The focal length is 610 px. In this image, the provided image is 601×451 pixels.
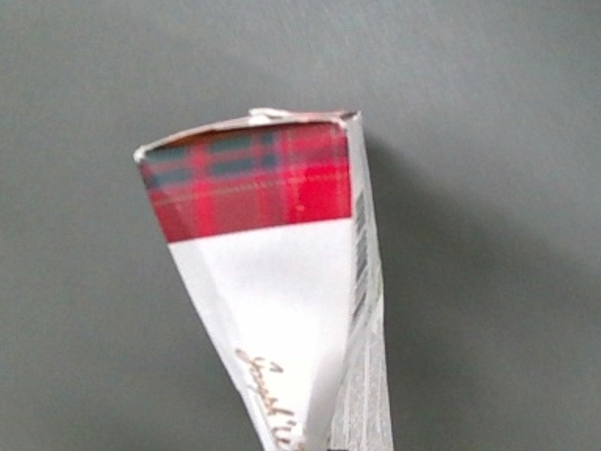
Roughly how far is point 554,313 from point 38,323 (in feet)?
0.792

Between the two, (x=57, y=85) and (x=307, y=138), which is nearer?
(x=307, y=138)

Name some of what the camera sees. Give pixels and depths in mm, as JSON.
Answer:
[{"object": "box", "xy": [274, 262], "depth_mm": 126}]

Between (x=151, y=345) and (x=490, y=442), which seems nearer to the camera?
(x=490, y=442)

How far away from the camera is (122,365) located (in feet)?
0.977

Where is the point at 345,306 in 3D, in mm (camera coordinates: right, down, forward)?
(9, 17, 125)

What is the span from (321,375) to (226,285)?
2.7cm

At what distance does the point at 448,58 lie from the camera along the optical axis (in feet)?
0.797

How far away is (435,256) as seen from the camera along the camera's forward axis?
25.8 cm

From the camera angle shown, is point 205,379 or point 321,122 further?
point 205,379

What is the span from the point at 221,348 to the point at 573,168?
0.178 meters

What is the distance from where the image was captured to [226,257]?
0.127 m

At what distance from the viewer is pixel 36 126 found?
28.1 centimetres

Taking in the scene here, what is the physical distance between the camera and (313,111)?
256 millimetres

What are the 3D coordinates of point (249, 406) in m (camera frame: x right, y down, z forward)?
(-0.010, 0.037, 0.124)

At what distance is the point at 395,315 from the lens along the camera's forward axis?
0.874 feet

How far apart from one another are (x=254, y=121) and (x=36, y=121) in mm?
186

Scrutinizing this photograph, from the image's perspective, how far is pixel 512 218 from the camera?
24.9cm
